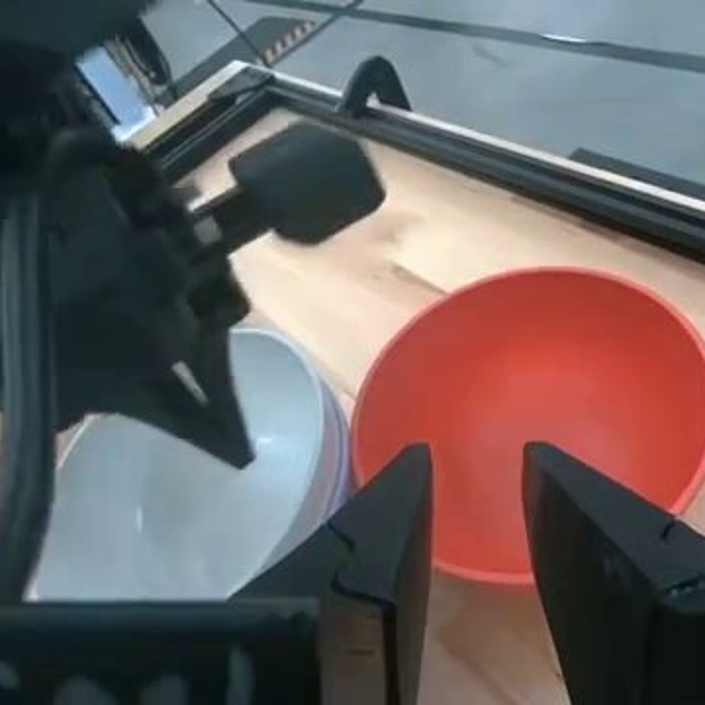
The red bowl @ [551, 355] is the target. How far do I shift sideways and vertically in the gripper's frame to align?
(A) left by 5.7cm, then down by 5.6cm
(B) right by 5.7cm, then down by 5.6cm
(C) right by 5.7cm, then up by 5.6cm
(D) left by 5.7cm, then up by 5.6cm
(B)

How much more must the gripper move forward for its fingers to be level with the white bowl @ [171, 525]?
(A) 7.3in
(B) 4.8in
(A)

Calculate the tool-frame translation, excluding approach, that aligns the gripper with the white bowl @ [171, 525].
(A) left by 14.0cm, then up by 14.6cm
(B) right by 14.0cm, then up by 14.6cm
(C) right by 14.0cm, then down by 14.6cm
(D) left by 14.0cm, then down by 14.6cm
(D)

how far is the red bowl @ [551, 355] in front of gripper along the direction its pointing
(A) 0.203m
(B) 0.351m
(A)

